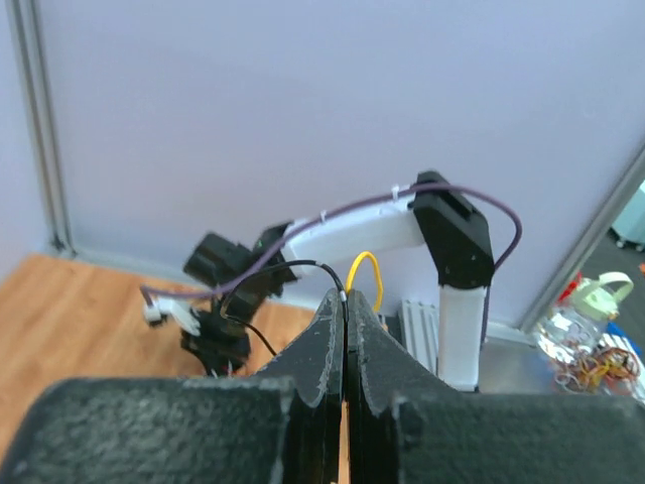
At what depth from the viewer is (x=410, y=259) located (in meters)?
0.913

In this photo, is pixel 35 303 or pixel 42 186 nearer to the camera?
pixel 35 303

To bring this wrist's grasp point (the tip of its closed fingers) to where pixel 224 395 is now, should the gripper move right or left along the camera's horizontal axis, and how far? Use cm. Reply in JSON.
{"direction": "left", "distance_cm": 1.6}

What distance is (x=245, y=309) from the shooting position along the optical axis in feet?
2.019

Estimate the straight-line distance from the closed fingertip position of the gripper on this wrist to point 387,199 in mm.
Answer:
380

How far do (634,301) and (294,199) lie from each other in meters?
3.008

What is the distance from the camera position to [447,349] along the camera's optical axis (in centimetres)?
57.1

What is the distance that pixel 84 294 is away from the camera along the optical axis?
0.800 m

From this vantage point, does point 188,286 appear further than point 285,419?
Yes

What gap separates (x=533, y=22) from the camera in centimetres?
63.8

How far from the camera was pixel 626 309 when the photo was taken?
2.737 m

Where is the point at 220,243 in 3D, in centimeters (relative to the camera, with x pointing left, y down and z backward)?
(13.9, 0.2, -60.6)

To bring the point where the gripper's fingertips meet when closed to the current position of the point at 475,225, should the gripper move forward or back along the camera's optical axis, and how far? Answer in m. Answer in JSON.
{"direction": "forward", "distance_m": 0.336}

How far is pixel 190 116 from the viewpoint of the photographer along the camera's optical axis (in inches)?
30.00

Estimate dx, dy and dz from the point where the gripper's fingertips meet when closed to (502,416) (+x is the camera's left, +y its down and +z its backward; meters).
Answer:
(-0.006, -0.006, 0.117)

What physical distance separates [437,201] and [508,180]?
39.8 cm

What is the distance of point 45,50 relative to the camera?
0.714m

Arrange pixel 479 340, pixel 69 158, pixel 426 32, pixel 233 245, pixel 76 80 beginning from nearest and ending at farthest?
pixel 479 340
pixel 233 245
pixel 426 32
pixel 76 80
pixel 69 158

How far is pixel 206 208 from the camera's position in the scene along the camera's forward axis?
2.844 ft

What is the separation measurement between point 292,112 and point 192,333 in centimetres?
39.2

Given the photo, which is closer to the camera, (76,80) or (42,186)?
(76,80)

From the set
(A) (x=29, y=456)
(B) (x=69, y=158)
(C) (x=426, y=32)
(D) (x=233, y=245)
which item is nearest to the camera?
(A) (x=29, y=456)

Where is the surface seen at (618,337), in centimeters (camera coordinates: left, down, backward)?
(-73.2, 23.6, -102.4)

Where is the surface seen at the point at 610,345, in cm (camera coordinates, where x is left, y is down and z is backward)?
(-64.3, 23.1, -92.6)

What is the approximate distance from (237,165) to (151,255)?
29.9 cm

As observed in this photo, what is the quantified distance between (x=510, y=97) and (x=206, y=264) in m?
0.551

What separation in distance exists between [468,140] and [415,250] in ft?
0.825
